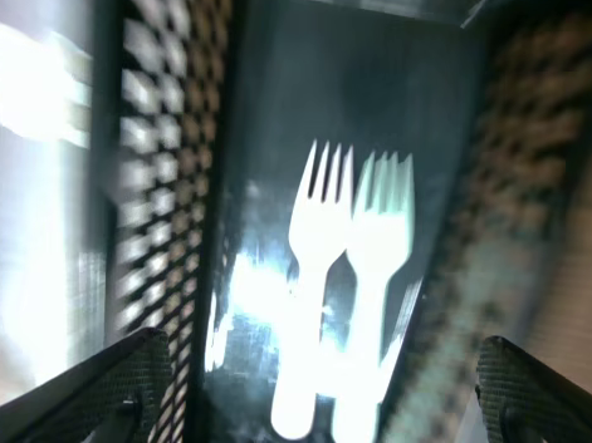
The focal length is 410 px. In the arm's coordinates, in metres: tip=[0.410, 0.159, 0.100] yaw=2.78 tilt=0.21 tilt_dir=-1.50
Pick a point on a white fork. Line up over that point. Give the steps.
White fork: pixel (319, 217)
Going straight down, the gripper lands at: (341, 235)
Error right in the picture: about -0.010 m
Error up in the picture: about 0.008 m
Picture right, in the arm's axes = (cos(yaw), sin(yaw)) = (cos(2.78), sin(2.78)) = (-0.935, 0.354)
Picture up, in the arm's axes = (-sin(yaw), cos(yaw)) = (-0.354, -0.935)
Move = error right * picture right + error up * picture up = -0.010 * (-0.935, 0.354) + 0.008 * (-0.354, -0.935) = (0.007, -0.011) m
Goal = tip + move = (0.410, 0.159) + (0.007, -0.011) = (0.417, 0.148) m
Distance to move = sqrt(0.007^2 + (-0.011)^2) = 0.013 m
Lined up already (within 0.02 m)? 0.013 < 0.02, so yes
